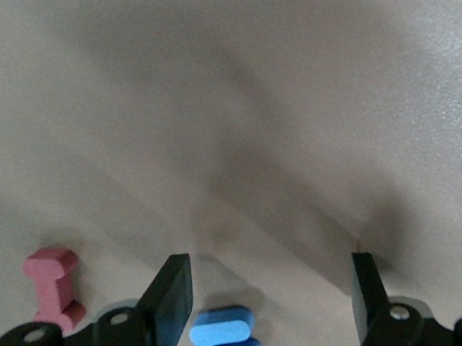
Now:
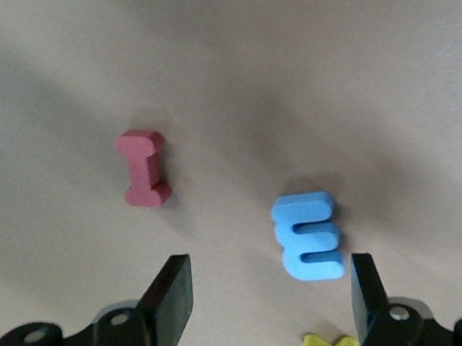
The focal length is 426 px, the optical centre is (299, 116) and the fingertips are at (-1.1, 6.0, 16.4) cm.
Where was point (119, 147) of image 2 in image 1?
[25, 271]
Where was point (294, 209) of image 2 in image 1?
[213, 330]
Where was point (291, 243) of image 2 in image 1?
out of view
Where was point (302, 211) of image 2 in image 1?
[222, 332]
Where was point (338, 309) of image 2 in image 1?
out of view
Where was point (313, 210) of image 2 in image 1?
[233, 330]
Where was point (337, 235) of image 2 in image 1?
out of view
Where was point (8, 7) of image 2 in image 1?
out of view
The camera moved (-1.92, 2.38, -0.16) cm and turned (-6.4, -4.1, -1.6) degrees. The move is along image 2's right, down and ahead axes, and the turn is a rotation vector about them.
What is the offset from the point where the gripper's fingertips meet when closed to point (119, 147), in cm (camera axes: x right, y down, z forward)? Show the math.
Same point in image 1: (25, 271)
Lens distortion: small
Corrected for the turn = (25, 271) rotated by (6.4, 4.1, 1.6) degrees = (71, 207)
Shift in y = 207 − 147 = 60 px
Pixels from centre = 207 − 116 = 91 px
Depth = (focal length × move down − pixels from centre × move ahead) ÷ shift = (426 × 2.38 − 91 × (-0.16)) ÷ 60 = (1013.88 − (-14.56)) ÷ 60 = 1028.44 ÷ 60 = 17.1 cm
Right of the camera = (x − centre x) × depth ÷ focal length = (119 − 299) × 17.1 ÷ 426 = -7.2 cm
Down from the camera = (y − centre y) × depth ÷ focal length = (147 − 116) × 17.1 ÷ 426 = 1.2 cm
Offset = (right, down, depth) − fingertips = (-7.2, 1.2, 17.1) − (-1.1, 6.0, 16.4) = (-6.1, -4.8, 0.7) cm
Would the fingertips close on that exact spot? no
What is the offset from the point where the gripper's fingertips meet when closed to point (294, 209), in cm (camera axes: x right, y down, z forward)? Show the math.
Same point in image 1: (213, 330)
Lens distortion: small
Corrected for the turn = (213, 330) rotated by (6.4, 4.1, 1.6) degrees = (243, 269)
Shift in y = 269 − 209 = 60 px
Pixels from centre = 269 − 116 = 153 px
Depth = (focal length × move down − pixels from centre × move ahead) ÷ shift = (426 × 2.38 − 153 × (-0.16)) ÷ 60 = (1013.88 − (-24.48)) ÷ 60 = 1038.36 ÷ 60 = 17.3 cm
Right of the camera = (x − centre x) × depth ÷ focal length = (294 − 299) × 17.3 ÷ 426 = -0.2 cm
Down from the camera = (y − centre y) × depth ÷ focal length = (209 − 116) × 17.3 ÷ 426 = 3.8 cm
Offset = (right, down, depth) − fingertips = (-0.2, 3.8, 17.3) − (-1.1, 6.0, 16.4) = (0.9, -2.2, 0.9) cm
Would the fingertips close on that exact spot? no
